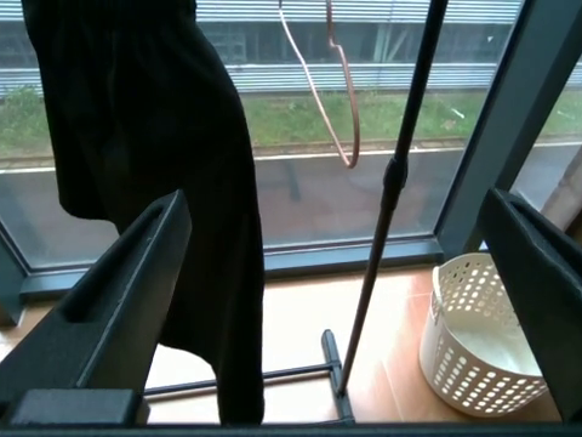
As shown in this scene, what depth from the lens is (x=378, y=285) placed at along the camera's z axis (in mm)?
1421

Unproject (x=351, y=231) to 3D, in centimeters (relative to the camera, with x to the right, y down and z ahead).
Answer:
(21.7, 4.5, 142.9)

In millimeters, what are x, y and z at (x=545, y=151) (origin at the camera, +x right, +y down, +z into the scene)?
(817, -217, 1231)

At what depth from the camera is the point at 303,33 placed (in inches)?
37.44

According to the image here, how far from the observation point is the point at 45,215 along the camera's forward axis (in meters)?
1.205

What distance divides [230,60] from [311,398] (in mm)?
939

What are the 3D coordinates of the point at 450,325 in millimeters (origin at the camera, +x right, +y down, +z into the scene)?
(522, 351, 1271)

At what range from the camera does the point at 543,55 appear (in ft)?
3.042

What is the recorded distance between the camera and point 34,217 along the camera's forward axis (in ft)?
3.959

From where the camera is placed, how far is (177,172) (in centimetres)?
38.7

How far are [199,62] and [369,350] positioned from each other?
111.6cm

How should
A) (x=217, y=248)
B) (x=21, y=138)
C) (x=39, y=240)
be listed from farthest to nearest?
1. (x=39, y=240)
2. (x=21, y=138)
3. (x=217, y=248)

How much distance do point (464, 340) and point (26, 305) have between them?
1.424 meters

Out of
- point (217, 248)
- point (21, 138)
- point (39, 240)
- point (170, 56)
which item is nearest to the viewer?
point (170, 56)

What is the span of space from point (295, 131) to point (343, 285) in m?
0.591

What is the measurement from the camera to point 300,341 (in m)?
1.249

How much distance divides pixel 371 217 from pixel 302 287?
1.141 ft

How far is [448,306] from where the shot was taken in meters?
1.247

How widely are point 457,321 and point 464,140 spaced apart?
588 mm

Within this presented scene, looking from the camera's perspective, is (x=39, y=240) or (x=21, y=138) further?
(x=39, y=240)

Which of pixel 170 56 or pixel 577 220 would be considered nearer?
pixel 170 56

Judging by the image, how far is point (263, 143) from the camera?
113.1 centimetres
